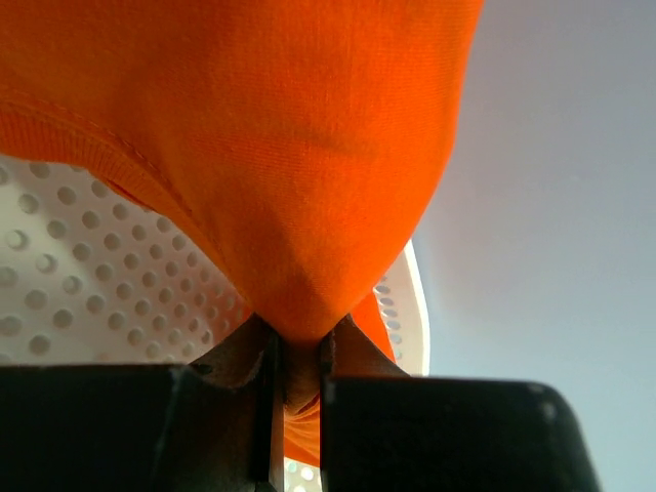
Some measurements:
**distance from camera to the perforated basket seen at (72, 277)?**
~142 mm

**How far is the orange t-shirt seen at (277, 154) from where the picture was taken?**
~95 mm

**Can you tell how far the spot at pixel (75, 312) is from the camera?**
~144 mm

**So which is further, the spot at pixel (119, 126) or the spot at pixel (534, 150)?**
the spot at pixel (534, 150)

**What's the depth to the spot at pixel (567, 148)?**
~164 mm

